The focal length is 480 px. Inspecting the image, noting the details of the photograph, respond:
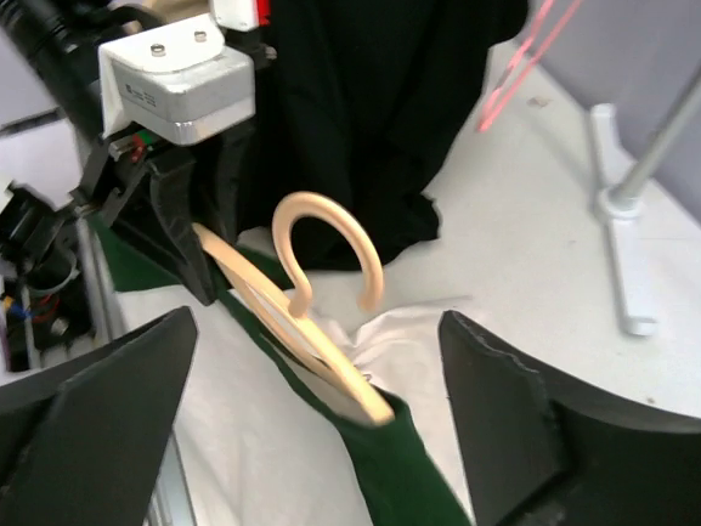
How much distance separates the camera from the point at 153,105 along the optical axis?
0.179 metres

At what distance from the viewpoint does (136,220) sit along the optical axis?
27.0cm

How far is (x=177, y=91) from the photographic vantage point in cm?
16.8

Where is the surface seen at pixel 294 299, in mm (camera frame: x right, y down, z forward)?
(-32, 21, 268)

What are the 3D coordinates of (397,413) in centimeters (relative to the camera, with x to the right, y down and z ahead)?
(2.6, 8.3, 26.1)

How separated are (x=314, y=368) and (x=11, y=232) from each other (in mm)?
391

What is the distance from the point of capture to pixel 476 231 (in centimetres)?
63.2

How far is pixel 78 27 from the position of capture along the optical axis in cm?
23.1

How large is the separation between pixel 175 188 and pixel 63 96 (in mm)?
75

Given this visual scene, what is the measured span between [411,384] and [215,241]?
316mm

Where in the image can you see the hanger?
(300, 301)

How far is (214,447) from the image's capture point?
489 millimetres

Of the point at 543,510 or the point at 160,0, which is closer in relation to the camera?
the point at 543,510

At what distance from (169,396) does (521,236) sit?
574 mm

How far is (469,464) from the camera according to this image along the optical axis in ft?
0.400

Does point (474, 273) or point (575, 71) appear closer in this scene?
point (474, 273)

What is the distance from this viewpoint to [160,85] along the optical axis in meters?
0.169

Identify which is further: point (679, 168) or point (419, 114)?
point (679, 168)
